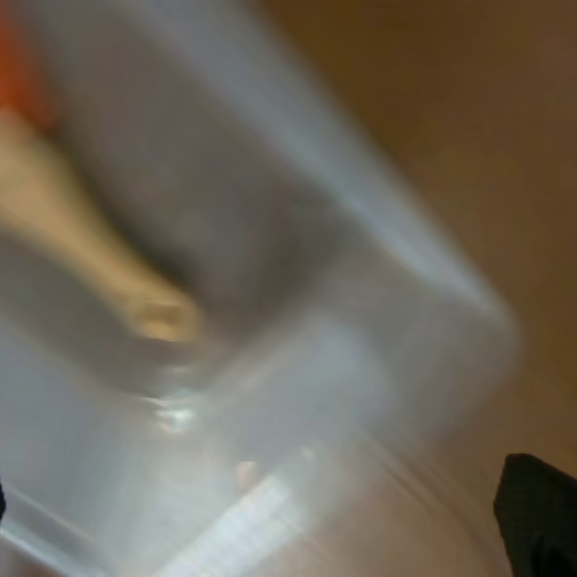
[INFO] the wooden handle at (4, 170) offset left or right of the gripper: left 4 in
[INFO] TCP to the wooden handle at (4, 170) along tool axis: 6 in
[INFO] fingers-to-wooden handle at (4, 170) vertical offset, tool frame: up 1 in
